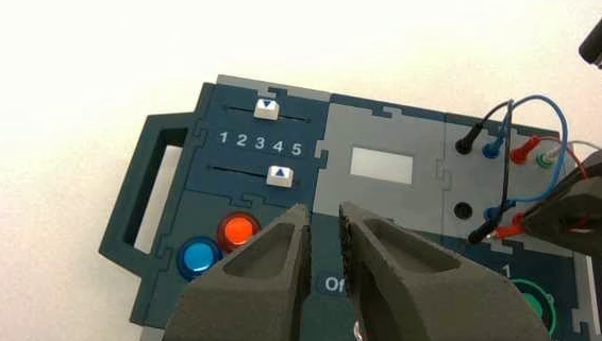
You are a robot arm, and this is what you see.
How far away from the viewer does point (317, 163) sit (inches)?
It's roughly 14.4 in from the lens.

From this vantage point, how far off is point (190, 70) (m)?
Maybe 0.492 m.

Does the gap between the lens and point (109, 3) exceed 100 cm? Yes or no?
no

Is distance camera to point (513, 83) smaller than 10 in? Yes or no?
no

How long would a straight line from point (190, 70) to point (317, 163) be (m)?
Around 0.210 m.

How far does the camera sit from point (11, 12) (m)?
0.506 m.

